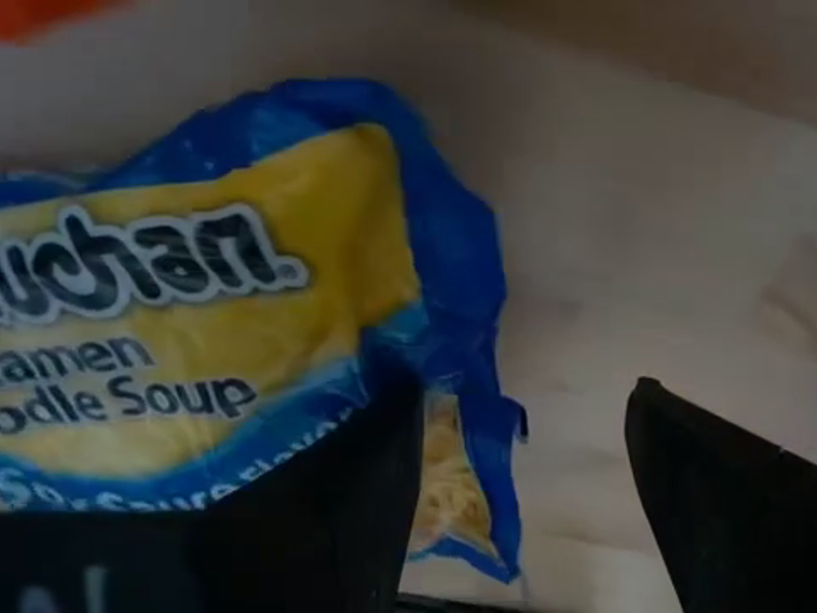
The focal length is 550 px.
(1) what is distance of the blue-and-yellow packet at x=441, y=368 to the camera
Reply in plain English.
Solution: Looking through the camera, the blue-and-yellow packet at x=441, y=368 is about 0.101 m away.
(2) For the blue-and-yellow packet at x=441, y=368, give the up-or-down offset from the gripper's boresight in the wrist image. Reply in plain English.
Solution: The up/down offset of the blue-and-yellow packet at x=441, y=368 from the tool axis, in the gripper's frame, is 0.011 m up.
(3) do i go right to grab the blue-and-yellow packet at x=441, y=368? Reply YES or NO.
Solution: NO
